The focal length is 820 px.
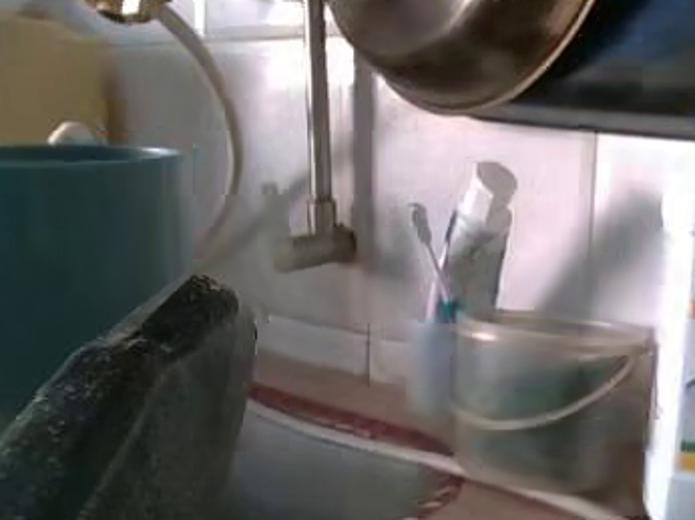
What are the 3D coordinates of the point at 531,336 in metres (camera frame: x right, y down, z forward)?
(0.099, 0.041, 0.429)

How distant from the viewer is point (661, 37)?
417 millimetres

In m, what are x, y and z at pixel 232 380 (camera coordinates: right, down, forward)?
(-0.013, 0.014, 0.094)

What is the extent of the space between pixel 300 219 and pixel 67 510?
2.066ft

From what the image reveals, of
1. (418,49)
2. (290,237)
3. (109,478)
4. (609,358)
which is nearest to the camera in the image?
(109,478)

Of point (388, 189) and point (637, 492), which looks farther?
point (388, 189)

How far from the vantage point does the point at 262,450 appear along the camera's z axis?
0.622 m

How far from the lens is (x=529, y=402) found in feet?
1.404

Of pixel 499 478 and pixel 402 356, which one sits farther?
pixel 402 356

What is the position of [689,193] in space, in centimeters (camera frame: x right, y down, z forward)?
(16.4, -3.2, 37.2)

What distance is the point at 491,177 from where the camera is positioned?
18.55 inches

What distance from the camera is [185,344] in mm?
81

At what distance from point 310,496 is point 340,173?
0.248 metres

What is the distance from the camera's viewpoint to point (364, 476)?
55.0 centimetres

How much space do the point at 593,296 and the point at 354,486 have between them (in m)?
0.210

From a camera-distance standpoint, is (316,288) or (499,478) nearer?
(499,478)

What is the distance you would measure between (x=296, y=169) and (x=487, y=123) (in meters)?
0.190

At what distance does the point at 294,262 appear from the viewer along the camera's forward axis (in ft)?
2.011

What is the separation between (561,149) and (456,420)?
19.1cm

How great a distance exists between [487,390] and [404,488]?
11.6cm

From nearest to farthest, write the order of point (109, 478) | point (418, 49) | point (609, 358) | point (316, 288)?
point (109, 478) < point (609, 358) < point (418, 49) < point (316, 288)

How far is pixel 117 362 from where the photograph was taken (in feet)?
0.247

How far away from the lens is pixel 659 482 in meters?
0.403
